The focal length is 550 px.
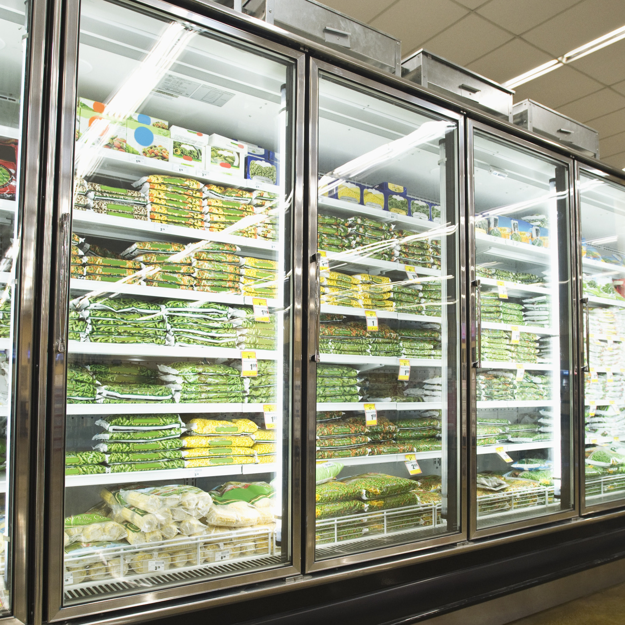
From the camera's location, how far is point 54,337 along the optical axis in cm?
162

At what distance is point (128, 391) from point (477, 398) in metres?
1.99

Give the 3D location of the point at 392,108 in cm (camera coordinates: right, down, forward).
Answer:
(38, -97, 261)

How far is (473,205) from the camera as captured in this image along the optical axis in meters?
2.75

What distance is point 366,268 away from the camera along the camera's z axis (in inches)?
117

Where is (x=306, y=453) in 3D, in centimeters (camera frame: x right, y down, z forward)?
(-2, 53, 208)

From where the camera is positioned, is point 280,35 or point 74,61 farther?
point 280,35

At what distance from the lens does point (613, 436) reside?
12.4 feet

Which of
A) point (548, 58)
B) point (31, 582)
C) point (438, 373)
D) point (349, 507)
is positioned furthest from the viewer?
point (548, 58)

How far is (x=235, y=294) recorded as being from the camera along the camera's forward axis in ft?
7.47

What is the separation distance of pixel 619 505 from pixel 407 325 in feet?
5.51

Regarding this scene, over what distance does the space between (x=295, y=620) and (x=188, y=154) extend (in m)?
1.90

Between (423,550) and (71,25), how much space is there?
93.9 inches

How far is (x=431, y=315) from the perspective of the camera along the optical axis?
2.87 m

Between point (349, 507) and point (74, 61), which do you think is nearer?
point (74, 61)

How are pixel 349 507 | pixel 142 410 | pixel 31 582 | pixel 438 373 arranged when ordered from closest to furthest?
pixel 31 582 → pixel 142 410 → pixel 349 507 → pixel 438 373

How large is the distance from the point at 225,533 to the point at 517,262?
2.57 m

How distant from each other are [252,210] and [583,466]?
2311 mm

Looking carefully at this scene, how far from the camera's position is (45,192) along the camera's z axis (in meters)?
1.66

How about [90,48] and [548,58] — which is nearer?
[90,48]

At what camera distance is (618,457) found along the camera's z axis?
368 cm

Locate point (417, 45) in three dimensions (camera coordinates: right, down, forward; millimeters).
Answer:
(807, -2058, 4246)

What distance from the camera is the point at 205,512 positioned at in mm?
2115
